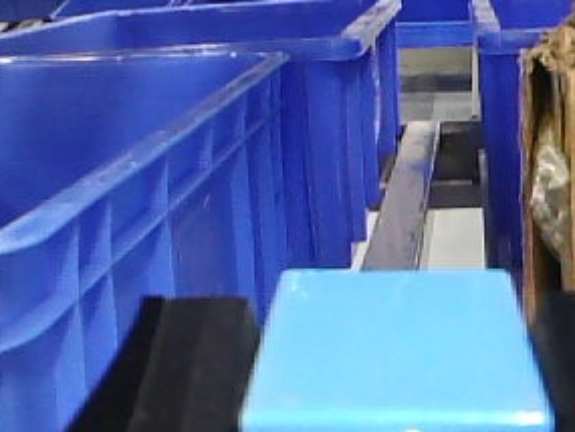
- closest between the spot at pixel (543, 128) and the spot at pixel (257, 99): the spot at pixel (543, 128)
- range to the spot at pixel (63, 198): 316 mm
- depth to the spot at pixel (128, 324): 378 mm
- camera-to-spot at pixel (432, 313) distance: 111 mm
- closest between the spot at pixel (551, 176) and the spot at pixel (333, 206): the spot at pixel (551, 176)
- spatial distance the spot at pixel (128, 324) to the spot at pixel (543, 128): 169 mm
